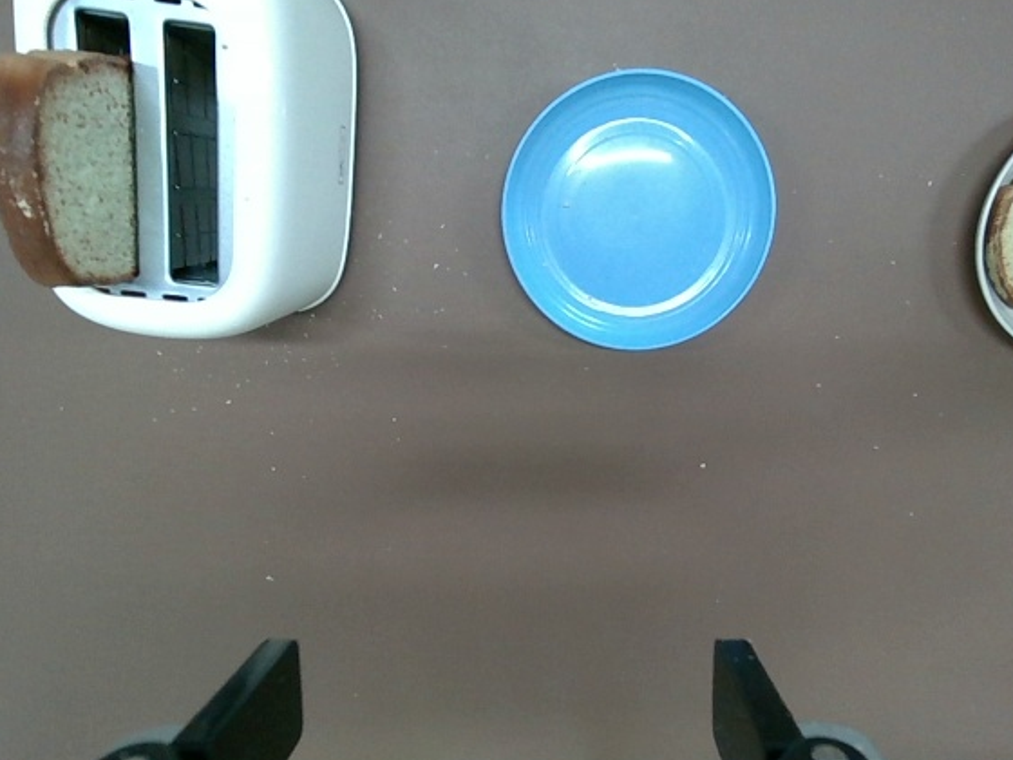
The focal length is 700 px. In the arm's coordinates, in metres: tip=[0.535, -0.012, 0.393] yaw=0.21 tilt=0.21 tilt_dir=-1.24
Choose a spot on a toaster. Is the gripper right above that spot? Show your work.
Toaster: pixel (236, 42)
Where the gripper would land: (528, 322)
Offset right in the picture ≈ -0.139 m
Offset up in the picture ≈ 0.175 m
Picture right, in the arm's axes = (cos(yaw), sin(yaw)) = (cos(0.21), sin(0.21)) = (0.978, 0.208)
Picture up, in the arm's axes = (-sin(yaw), cos(yaw)) = (-0.208, 0.978)
Move = offset right * picture right + offset up * picture up = -0.139 * (0.978, 0.208) + 0.175 * (-0.208, 0.978) = (-0.172, 0.142) m
Goal = tip + move = (0.535, -0.012) + (-0.172, 0.142) = (0.363, 0.130) m
Length of the move = sqrt((-0.172)^2 + 0.142^2) = 0.223 m
Lined up (within 0.02 m)? 0.223 >= 0.02, so no
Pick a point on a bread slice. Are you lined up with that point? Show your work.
Bread slice: pixel (60, 105)
Where the gripper would land: (528, 322)
Offset right in the picture ≈ -0.195 m
Offset up in the picture ≈ 0.141 m
Picture right, in the arm's axes = (cos(yaw), sin(yaw)) = (cos(0.21), sin(0.21)) = (0.978, 0.208)
Picture up, in the arm's axes = (-sin(yaw), cos(yaw)) = (-0.208, 0.978)
Move = offset right * picture right + offset up * picture up = -0.195 * (0.978, 0.208) + 0.141 * (-0.208, 0.978) = (-0.220, 0.097) m
Goal = tip + move = (0.535, -0.012) + (-0.220, 0.097) = (0.315, 0.085) m
Length of the move = sqrt((-0.220)^2 + 0.097^2) = 0.240 m
Lined up (within 0.02 m)? 0.240 >= 0.02, so no
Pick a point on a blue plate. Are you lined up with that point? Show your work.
Blue plate: pixel (639, 214)
Where the gripper would land: (528, 322)
Offset right in the picture ≈ 0.085 m
Offset up in the picture ≈ 0.080 m
Picture right, in the arm's axes = (cos(yaw), sin(yaw)) = (cos(0.21), sin(0.21)) = (0.978, 0.208)
Picture up, in the arm's axes = (-sin(yaw), cos(yaw)) = (-0.208, 0.978)
Move = offset right * picture right + offset up * picture up = 0.085 * (0.978, 0.208) + 0.080 * (-0.208, 0.978) = (0.066, 0.096) m
Goal = tip + move = (0.535, -0.012) + (0.066, 0.096) = (0.601, 0.084) m
Length of the move = sqrt(0.066^2 + 0.096^2) = 0.116 m
Lined up (within 0.02 m)? 0.116 >= 0.02, so no
